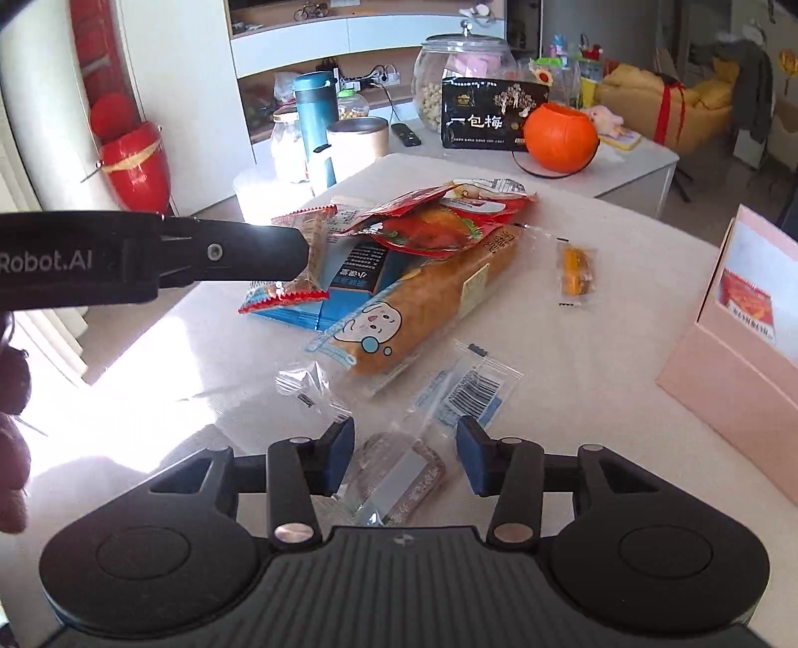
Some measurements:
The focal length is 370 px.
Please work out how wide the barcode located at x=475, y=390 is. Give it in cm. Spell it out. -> Two centimetres.
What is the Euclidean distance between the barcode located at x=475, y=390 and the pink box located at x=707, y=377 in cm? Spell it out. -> Thirteen centimetres.
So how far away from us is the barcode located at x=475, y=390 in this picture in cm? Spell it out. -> Eighteen centimetres.
